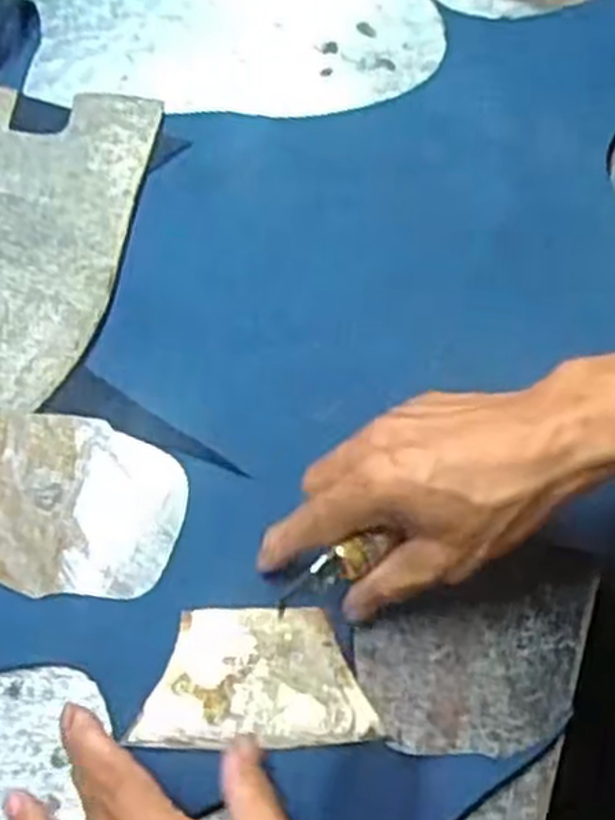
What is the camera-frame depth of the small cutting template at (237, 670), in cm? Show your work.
Opposite edges: (127, 733), (381, 733)
Physical size parallel to the image plane ≈ 11.9 cm
Size in the image = 381 − 127 = 254 px
Focal length ≈ 970 px
Depth = focal length × physical size ÷ size in the image = 970 × 11.9 ÷ 254 = 45.4 cm
